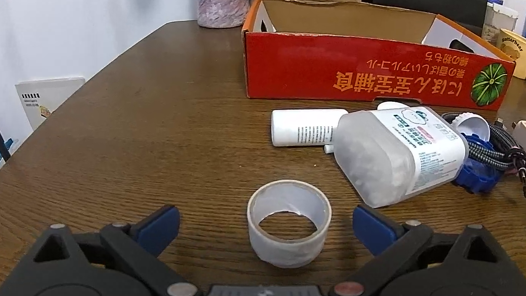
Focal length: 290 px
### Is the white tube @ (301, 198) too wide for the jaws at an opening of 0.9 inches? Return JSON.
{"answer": true}

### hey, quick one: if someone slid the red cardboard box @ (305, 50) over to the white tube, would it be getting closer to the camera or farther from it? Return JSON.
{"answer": "closer"}

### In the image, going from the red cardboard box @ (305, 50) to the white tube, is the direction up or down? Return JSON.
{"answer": "down"}

